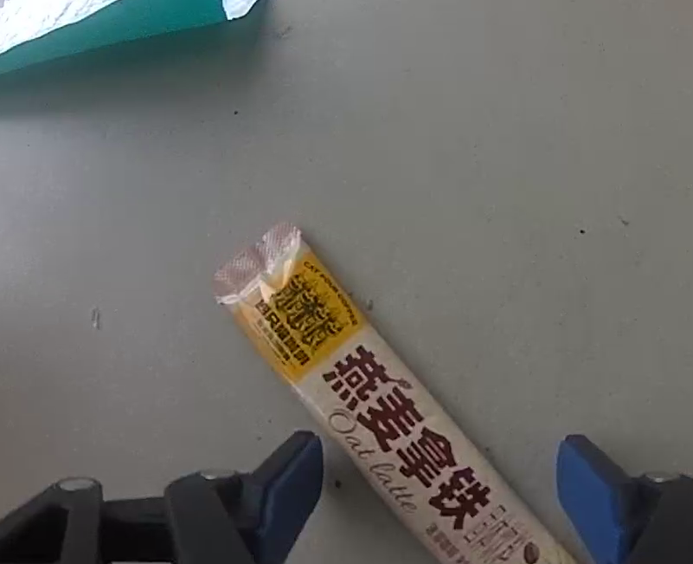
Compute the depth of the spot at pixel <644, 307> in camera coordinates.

14.5 centimeters

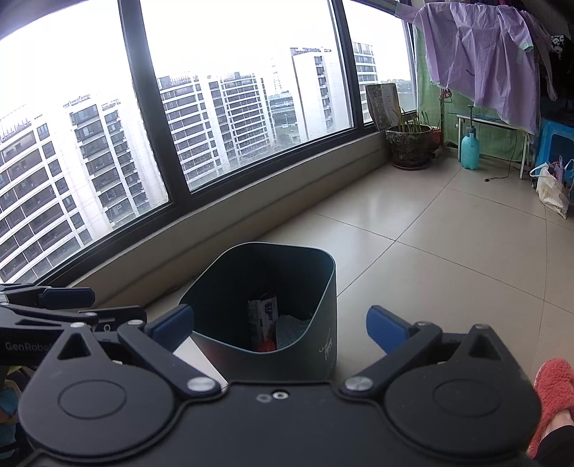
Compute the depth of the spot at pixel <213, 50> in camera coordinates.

77.1 centimeters

